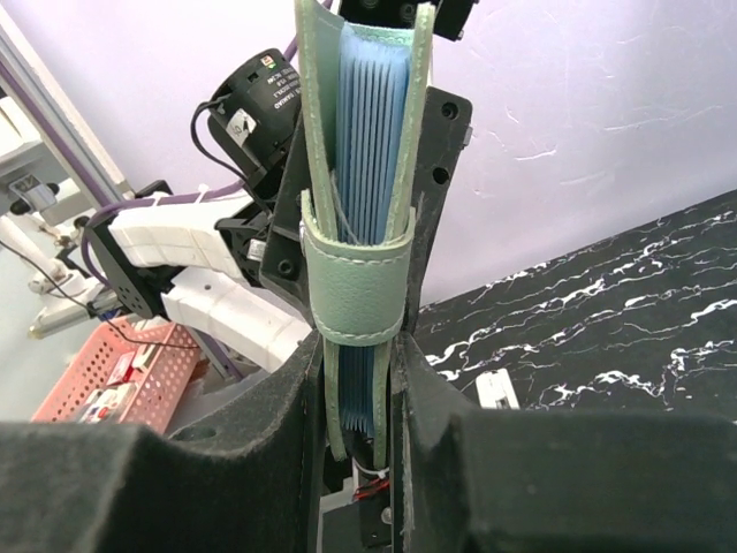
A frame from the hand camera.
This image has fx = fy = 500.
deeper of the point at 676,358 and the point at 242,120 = the point at 676,358
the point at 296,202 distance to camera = 22cm
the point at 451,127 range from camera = 21cm
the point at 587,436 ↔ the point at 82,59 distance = 75cm
